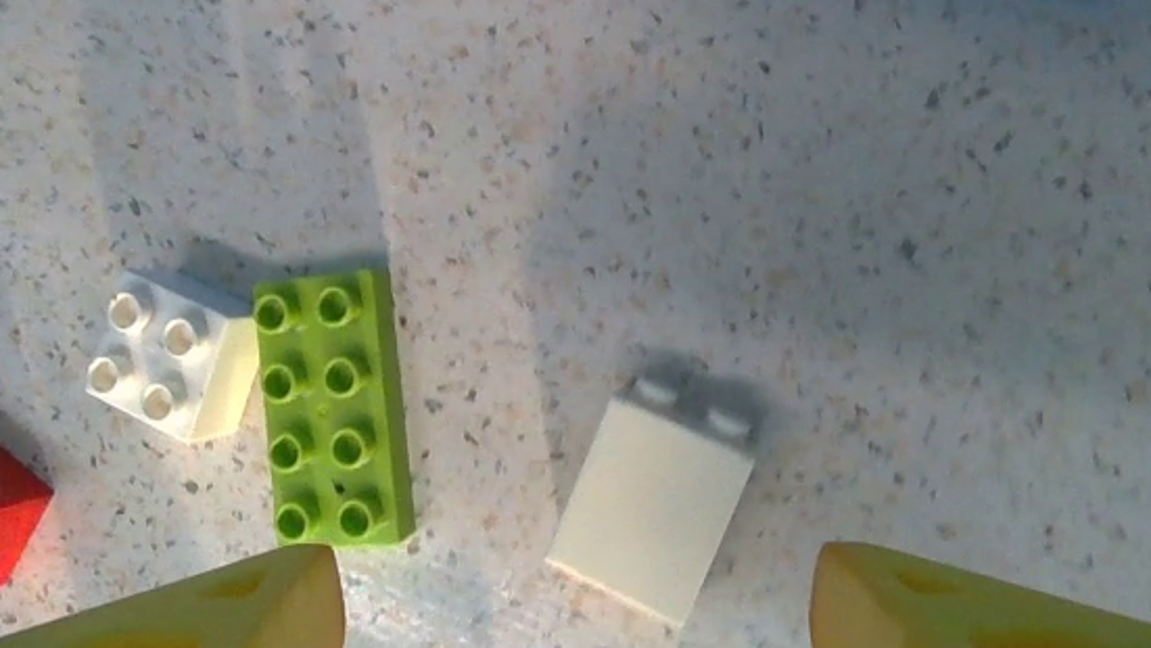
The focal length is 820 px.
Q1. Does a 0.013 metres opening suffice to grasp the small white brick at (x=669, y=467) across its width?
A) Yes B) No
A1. B)

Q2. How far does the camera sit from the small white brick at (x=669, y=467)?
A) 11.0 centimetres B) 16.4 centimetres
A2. B)

